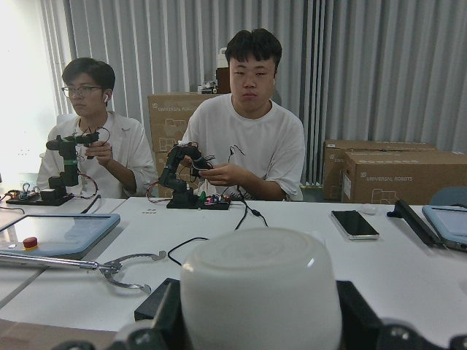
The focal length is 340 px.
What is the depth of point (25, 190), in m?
1.168
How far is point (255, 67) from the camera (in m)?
1.199
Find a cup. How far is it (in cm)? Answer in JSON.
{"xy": [258, 289], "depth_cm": 10.6}
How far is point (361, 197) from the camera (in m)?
2.524
